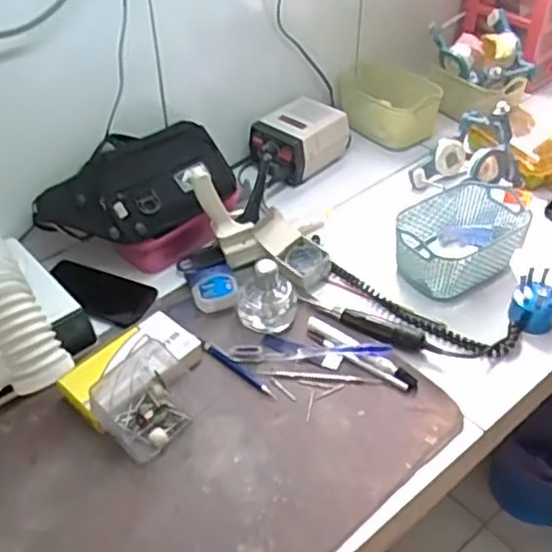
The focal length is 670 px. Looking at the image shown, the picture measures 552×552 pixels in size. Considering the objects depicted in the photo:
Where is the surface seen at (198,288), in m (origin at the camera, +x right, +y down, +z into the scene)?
(-0.098, 0.016, 0.850)

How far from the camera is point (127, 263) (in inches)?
36.32

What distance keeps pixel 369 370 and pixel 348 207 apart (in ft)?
1.194

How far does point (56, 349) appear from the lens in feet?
2.252

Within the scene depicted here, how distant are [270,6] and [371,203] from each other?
0.340 metres

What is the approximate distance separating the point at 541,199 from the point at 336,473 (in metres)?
0.582

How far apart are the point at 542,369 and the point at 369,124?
1.765 ft

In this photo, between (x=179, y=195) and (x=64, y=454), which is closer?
(x=64, y=454)

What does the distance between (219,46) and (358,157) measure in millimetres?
297

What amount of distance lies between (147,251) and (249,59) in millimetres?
411

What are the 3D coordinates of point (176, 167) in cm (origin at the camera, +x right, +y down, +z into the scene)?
(-13.3, -14.5, 90.4)

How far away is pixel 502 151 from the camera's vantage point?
100.8 cm

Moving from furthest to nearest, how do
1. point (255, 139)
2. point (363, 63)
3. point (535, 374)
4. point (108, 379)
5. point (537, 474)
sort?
point (537, 474)
point (363, 63)
point (255, 139)
point (535, 374)
point (108, 379)

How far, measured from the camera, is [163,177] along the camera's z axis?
35.34 inches

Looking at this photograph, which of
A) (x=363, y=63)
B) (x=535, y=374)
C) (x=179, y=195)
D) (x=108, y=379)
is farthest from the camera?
(x=363, y=63)

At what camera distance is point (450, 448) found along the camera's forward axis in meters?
0.720

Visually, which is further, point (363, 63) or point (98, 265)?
point (363, 63)

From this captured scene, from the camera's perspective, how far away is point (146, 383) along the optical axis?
74.0 cm

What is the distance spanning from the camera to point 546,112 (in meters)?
1.213

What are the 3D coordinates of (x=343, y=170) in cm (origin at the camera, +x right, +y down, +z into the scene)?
(11.6, -18.1, 116.3)

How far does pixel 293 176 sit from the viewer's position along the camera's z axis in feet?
3.533

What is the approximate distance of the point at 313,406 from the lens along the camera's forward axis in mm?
764
